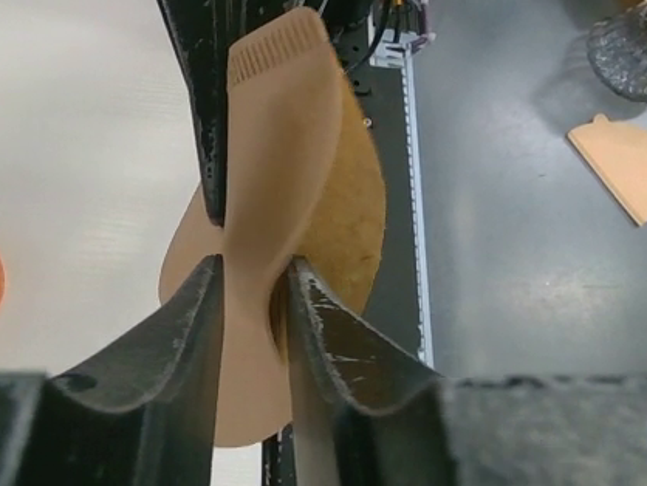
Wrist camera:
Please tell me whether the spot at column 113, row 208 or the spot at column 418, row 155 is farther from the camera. spot at column 418, row 155
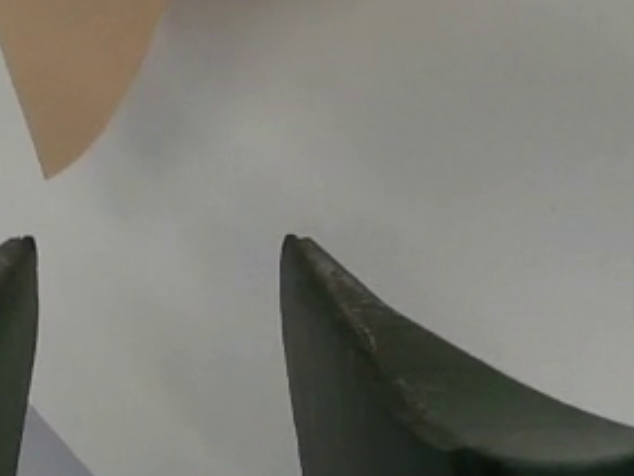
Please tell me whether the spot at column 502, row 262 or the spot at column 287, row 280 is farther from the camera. spot at column 502, row 262
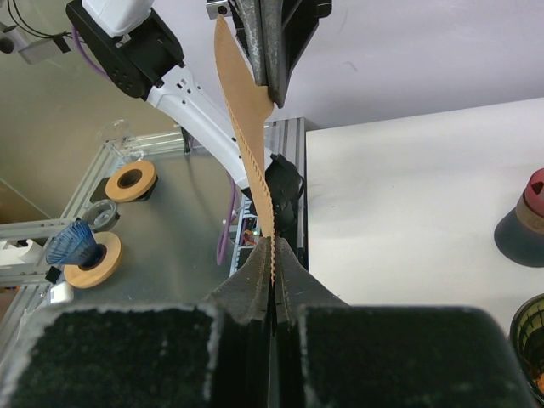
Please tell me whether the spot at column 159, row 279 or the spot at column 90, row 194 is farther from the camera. spot at column 90, row 194
